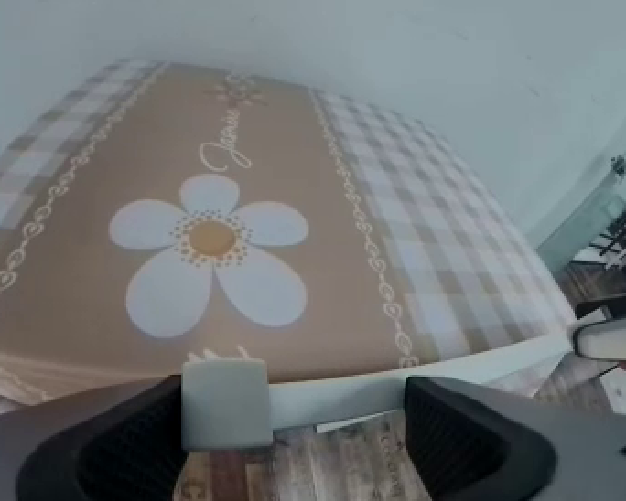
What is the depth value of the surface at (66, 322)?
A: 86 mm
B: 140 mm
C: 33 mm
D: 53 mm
B
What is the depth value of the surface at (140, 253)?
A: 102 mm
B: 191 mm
B
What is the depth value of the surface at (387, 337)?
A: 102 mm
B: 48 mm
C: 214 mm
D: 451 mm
C
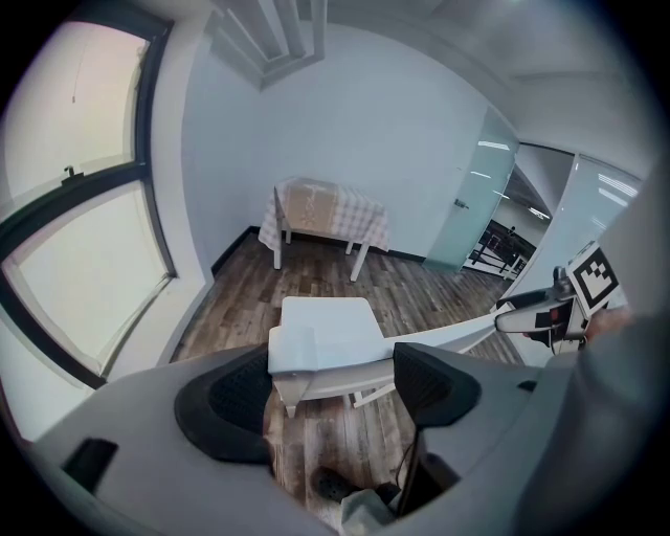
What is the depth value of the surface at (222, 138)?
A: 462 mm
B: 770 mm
B
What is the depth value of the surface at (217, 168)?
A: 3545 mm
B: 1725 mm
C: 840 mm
C
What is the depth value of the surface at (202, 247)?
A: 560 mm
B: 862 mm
B
